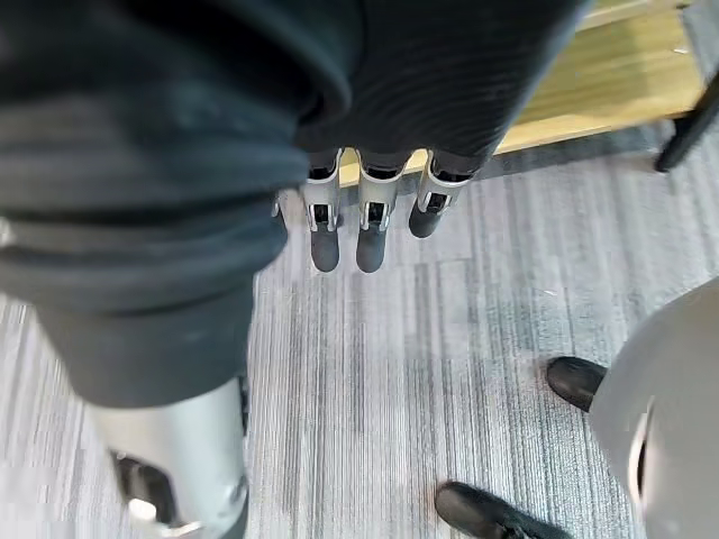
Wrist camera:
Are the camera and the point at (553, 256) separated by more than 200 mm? Yes
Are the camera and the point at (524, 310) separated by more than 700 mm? No
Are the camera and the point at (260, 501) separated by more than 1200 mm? No
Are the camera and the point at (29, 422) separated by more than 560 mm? Yes
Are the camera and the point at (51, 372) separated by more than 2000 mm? No
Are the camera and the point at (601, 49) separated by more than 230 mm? Yes
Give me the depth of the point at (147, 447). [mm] 52 mm
